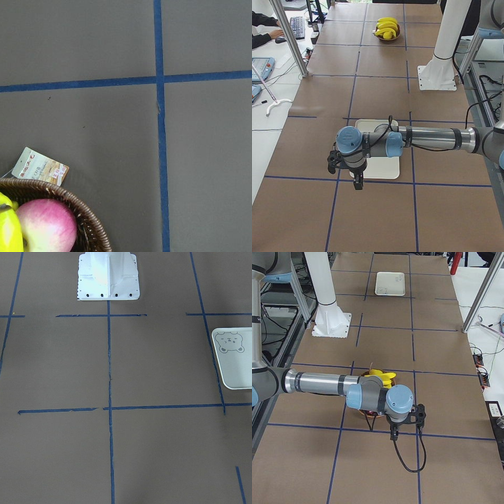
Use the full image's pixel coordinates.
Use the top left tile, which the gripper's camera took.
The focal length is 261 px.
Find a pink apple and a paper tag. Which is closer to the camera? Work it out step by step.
Pink apple: at (47, 226), depth ≈ 29.9 cm
Paper tag: at (41, 168), depth ≈ 36.5 cm
Depths: 29.9 < 36.5
Closer: pink apple
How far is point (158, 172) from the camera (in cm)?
35.5
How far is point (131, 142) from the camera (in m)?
0.359
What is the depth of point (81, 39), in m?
0.366
